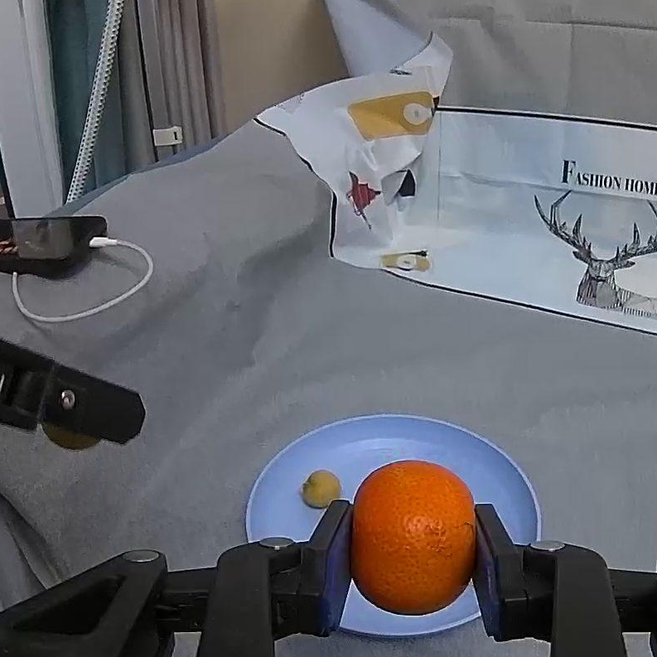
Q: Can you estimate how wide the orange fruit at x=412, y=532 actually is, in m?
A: 0.025m
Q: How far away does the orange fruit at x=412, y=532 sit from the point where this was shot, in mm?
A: 119mm
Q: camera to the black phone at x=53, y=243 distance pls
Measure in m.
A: 0.408m
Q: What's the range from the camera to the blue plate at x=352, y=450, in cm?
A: 46.6cm
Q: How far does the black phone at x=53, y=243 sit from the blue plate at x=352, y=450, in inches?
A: 11.1in
